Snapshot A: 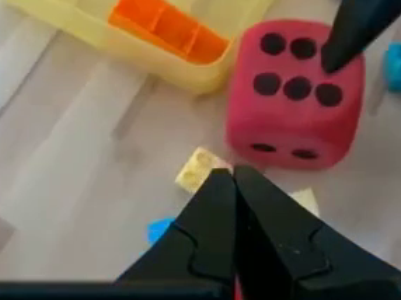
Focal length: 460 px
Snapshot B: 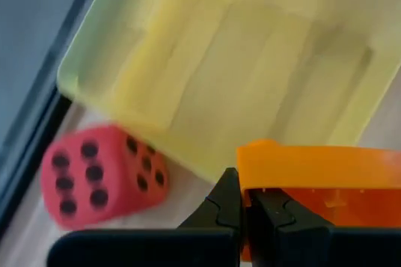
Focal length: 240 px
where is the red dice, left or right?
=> left
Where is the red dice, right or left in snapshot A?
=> right
